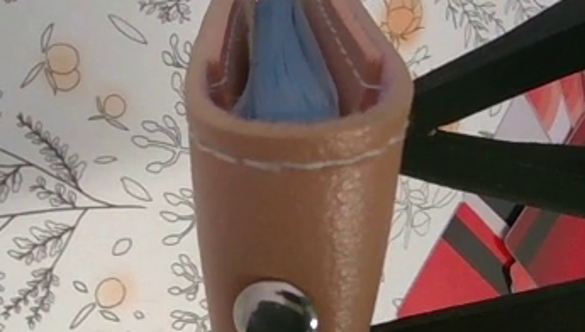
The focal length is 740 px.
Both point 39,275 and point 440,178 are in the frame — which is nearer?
point 440,178

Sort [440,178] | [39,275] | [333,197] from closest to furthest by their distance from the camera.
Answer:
1. [333,197]
2. [440,178]
3. [39,275]

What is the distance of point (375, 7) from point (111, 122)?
10.7 centimetres

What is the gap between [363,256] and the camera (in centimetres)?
6.2

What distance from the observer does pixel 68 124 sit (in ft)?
0.683

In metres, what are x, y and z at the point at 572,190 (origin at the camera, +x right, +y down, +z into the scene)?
(0.061, 0.005, 0.162)

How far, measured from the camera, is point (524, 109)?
1.013 feet

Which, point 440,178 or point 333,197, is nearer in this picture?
point 333,197

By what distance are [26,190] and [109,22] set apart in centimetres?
5.4

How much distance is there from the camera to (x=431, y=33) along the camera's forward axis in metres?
0.279

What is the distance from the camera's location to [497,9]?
0.977 ft

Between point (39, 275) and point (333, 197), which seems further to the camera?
point (39, 275)

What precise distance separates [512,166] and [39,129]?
127mm

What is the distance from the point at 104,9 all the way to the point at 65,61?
0.064 feet

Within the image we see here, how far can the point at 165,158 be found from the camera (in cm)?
22.5

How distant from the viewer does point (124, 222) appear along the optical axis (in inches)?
8.65

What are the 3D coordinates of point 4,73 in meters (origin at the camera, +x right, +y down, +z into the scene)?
(-0.079, -0.025, 0.197)

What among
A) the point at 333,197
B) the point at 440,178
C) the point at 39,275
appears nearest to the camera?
the point at 333,197

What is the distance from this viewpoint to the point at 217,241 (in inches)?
2.41

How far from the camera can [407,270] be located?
28.0cm

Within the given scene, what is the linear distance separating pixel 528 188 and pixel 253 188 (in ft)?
0.392

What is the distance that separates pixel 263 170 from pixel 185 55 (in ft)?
0.579

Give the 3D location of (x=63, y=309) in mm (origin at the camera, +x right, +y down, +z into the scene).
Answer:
(-66, 41, 212)
